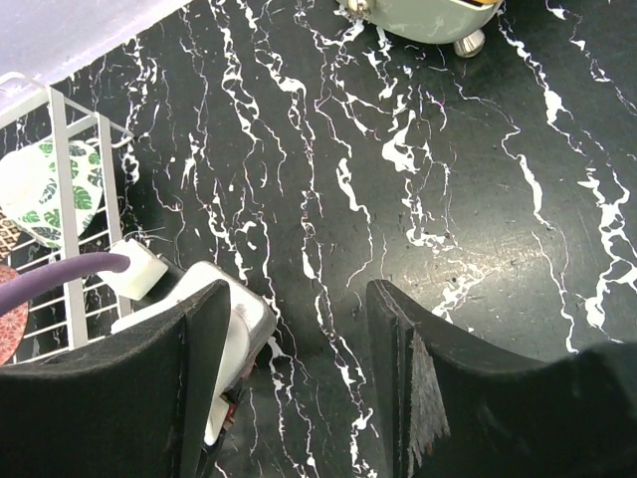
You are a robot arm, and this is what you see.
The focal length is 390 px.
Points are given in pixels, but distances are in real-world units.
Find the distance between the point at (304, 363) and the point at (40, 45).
53.0 centimeters
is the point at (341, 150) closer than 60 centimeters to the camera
yes
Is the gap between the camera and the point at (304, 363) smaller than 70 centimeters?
yes
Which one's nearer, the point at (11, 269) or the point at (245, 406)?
the point at (245, 406)
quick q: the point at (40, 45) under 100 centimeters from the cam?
yes
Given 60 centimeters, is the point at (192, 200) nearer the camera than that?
yes
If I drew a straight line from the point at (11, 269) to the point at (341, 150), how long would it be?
39.1 centimeters
